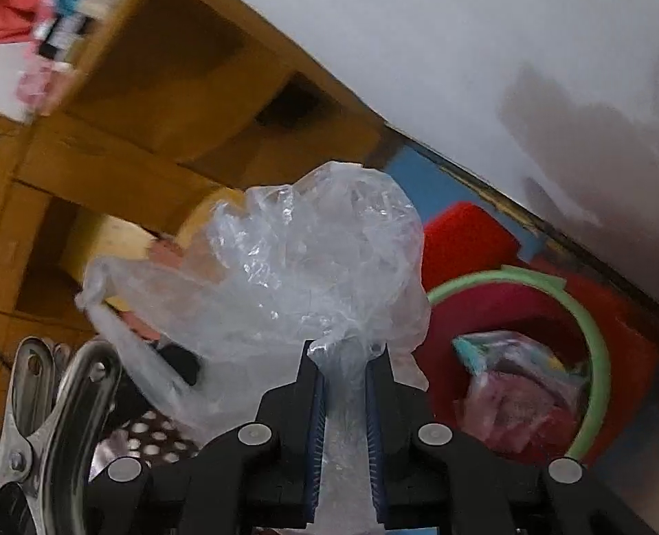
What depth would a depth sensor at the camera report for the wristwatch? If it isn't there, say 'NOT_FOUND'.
NOT_FOUND
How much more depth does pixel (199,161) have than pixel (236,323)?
Approx. 1063 millimeters.
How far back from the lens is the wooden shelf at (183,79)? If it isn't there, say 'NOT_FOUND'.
Approx. 983 millimeters.
